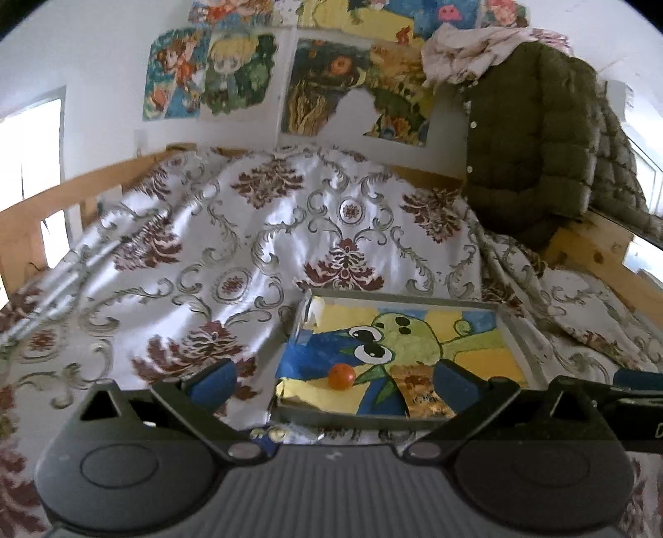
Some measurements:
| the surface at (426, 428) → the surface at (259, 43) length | 1188 mm |
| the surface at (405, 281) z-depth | 589 mm |
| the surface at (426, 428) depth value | 311 mm |
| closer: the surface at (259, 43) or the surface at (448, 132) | the surface at (259, 43) |
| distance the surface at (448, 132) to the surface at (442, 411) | 1047 mm |
